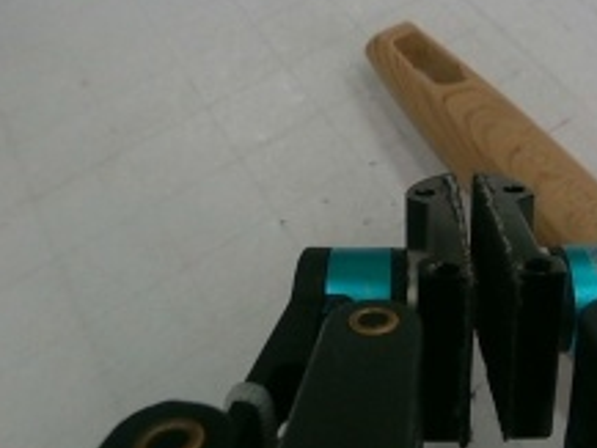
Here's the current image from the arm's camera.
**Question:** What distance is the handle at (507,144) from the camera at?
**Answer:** The depth is 0.111 m.

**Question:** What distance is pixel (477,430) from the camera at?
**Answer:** The depth is 0.105 m.

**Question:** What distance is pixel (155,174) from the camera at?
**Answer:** The depth is 0.157 m.

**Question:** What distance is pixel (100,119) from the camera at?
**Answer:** The depth is 0.170 m.

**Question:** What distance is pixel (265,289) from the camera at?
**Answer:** The depth is 0.136 m.

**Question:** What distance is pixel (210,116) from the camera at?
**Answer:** The depth is 0.163 m.

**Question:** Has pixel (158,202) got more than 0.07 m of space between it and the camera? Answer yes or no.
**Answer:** Yes.

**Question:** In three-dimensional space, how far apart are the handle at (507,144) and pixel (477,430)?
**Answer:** I get 0.054 m.

